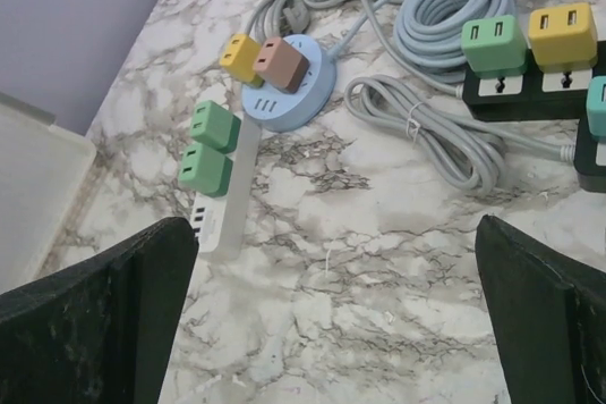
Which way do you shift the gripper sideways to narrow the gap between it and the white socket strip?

Left

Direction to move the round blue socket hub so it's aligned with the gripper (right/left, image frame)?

Right

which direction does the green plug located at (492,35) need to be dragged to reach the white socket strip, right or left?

Left

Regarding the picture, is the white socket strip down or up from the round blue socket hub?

Down

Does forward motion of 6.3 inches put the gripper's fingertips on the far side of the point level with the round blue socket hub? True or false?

False

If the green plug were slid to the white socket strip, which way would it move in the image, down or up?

Down

